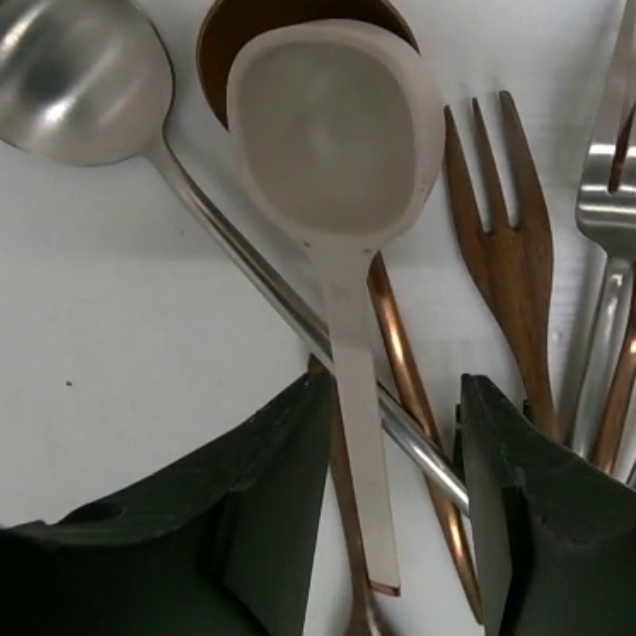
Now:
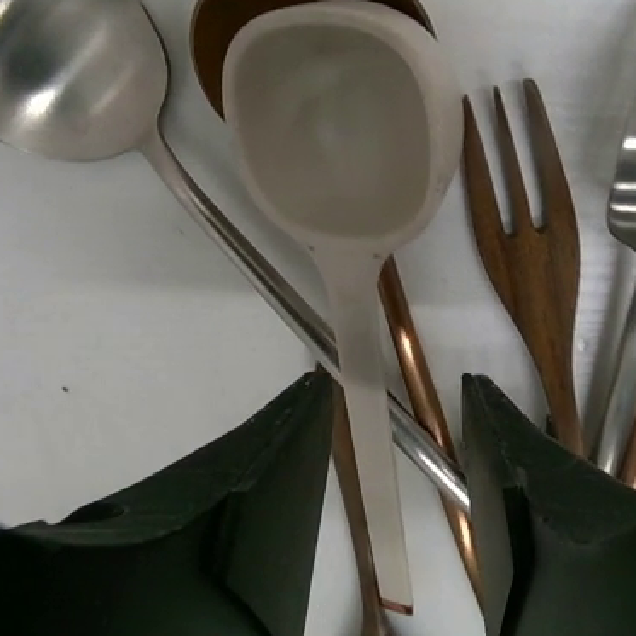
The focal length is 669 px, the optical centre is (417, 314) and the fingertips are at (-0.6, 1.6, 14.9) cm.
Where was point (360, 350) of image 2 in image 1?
[351, 342]
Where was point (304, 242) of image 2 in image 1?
[300, 240]
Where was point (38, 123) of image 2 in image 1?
[51, 131]
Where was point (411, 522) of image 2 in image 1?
[399, 506]
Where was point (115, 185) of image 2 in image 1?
[120, 187]
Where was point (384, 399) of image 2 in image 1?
[374, 389]
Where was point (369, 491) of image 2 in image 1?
[359, 477]
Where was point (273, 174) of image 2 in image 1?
[270, 176]
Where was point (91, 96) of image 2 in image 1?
[101, 106]
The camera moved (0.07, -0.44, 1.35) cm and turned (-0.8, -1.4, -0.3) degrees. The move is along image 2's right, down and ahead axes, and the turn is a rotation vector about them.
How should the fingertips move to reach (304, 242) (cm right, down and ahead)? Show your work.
Same point in image 1: (300, 240)
Lens distortion: small
Corrected for the turn = (300, 240) rotated by (0.8, 1.4, 0.3) degrees = (317, 230)
Shift in x = 317 − 304 = 13 px
Pixels from centre = 317 − 417 = -100 px
Depth = (focal length × move right − pixels from centre × move ahead) / shift = (669 × 0.07 − (-100) × 1.35) / 13 = (46.83 − (-135)) / 13 = 181.83 / 13 = 14.0 cm
Right of the camera = (x − centre x) × depth / focal length = (304 − 417) × 14.0 / 669 = -2.4 cm
Down from the camera = (y − centre y) × depth / focal length = (242 − 314) × 14.0 / 669 = -1.5 cm
Offset = (right, down, depth) − fingertips = (-2.4, -1.5, 14.0) − (-0.6, 1.6, 14.9) = (-1.8, -3.1, -0.9) cm
Would closing now pinch that exact spot? no
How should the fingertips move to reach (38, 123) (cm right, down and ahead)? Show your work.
Same point in image 1: (51, 131)
Lens distortion: small
Corrected for the turn = (51, 131) rotated by (0.8, 1.4, 0.3) degrees = (72, 121)
Shift in x = 72 − 38 = 34 px
Pixels from centre = 72 − 417 = -345 px
Depth = (focal length × move right − pixels from centre × move ahead) / shift = (669 × 0.07 − (-345) × 1.35) / 34 = (46.83 − (-465.75)) / 34 = 512.58 / 34 = 15.1 cm
Right of the camera ≈ -8.7 cm
Down from the camera ≈ -4.4 cm
Offset = (right, down, depth) − fingertips = (-8.7, -4.4, 15.1) − (-0.6, 1.6, 14.9) = (-8.1, -6.0, 0.2) cm
Would closing now pinch that exact spot? no
